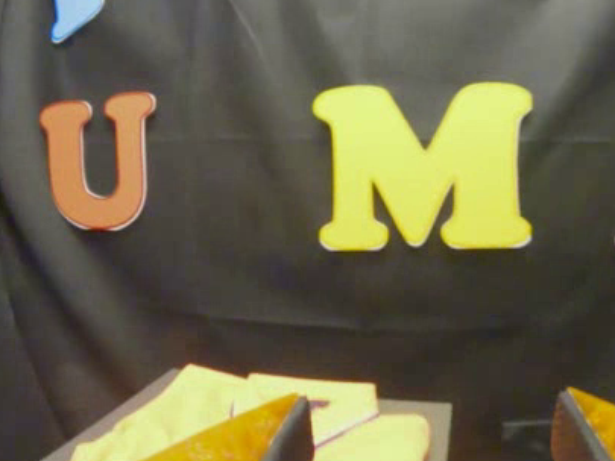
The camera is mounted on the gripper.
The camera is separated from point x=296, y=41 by 793 mm.
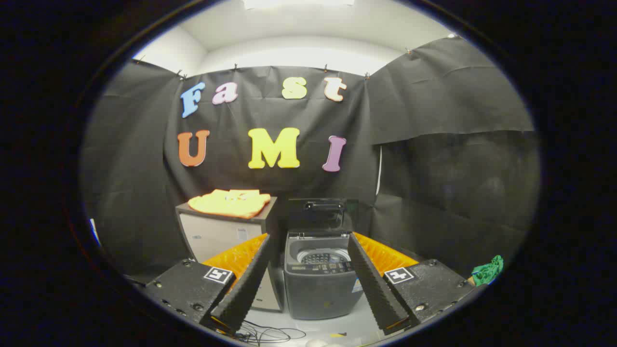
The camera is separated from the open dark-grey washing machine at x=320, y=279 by 450 mm.
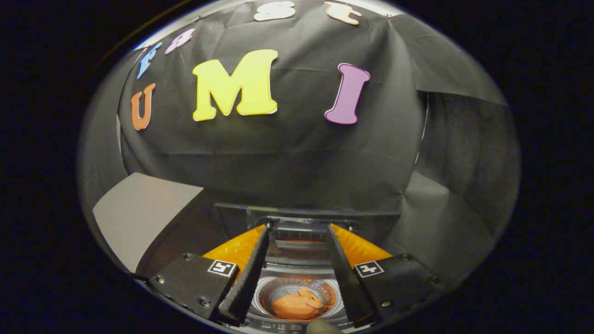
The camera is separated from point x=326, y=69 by 437 mm.
